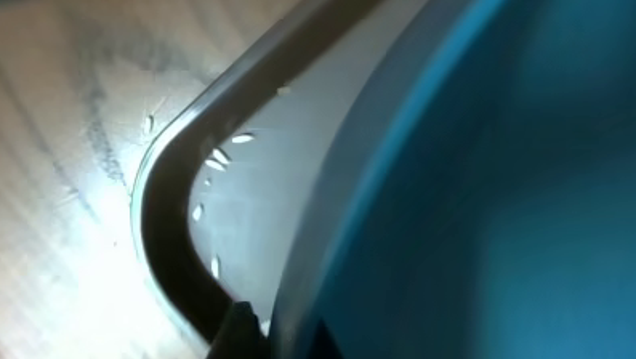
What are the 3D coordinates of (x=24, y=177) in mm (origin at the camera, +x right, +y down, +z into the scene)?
(-110, -1, 187)

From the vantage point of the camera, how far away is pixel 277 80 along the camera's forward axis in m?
0.165

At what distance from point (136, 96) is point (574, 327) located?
0.469ft

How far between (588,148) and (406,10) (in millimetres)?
67

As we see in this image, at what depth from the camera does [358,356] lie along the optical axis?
112 millimetres

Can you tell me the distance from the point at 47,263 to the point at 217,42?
112mm

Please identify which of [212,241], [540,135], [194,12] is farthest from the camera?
[212,241]

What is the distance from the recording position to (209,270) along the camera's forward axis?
0.188m

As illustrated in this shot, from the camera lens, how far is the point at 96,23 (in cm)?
16.6

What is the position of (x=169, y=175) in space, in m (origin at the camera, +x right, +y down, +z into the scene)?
(-0.052, -0.001, 0.178)

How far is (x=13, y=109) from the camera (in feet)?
0.590

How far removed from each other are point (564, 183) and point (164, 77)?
122mm

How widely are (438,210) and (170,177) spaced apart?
0.336 ft

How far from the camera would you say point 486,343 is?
11.9 centimetres

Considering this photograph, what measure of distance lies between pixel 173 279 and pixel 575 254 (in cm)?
13.1

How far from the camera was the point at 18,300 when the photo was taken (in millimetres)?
205

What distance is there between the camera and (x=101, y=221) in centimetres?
18.9

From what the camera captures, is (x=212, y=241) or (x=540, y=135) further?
(x=212, y=241)

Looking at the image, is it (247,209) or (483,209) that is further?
(247,209)

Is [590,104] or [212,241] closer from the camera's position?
[590,104]

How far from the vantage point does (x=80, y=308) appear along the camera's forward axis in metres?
0.202

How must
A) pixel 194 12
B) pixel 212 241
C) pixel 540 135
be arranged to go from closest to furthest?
pixel 540 135
pixel 194 12
pixel 212 241

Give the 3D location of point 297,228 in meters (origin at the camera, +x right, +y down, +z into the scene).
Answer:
(-0.007, 0.017, 0.179)
